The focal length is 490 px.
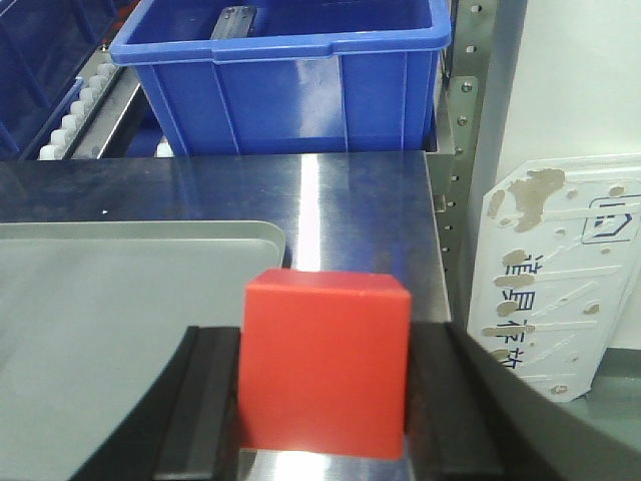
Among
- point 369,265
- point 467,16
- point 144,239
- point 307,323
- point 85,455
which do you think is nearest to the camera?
point 307,323

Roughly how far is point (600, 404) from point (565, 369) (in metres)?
0.16

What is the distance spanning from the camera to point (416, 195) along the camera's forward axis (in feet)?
1.69

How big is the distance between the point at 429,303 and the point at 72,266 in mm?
324

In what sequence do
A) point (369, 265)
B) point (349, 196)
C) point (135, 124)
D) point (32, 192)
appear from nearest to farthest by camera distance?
point (369, 265)
point (349, 196)
point (32, 192)
point (135, 124)

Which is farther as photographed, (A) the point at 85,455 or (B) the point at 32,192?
(B) the point at 32,192

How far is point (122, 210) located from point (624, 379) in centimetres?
122.2

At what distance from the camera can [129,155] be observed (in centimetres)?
72.6

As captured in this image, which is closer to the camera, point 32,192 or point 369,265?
point 369,265

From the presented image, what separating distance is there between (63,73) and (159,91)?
13.09 inches

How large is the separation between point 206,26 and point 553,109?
53.7cm

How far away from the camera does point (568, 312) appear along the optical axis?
1.00m

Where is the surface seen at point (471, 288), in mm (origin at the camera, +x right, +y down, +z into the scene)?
(290, 128, 976)

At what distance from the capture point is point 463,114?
0.70 m

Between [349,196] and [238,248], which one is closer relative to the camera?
[238,248]

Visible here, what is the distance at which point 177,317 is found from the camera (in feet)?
1.34

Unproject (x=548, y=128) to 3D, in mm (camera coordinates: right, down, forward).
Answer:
(351, -147, 783)

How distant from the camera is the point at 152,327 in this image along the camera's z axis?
1.314 feet

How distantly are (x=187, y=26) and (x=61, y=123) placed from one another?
0.25m

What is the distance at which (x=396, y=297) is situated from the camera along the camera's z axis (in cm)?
9.7

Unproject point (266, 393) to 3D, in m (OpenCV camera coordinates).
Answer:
(-0.011, 0.034, 0.101)

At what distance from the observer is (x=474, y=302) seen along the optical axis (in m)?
0.99

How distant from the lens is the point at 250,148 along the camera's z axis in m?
0.61
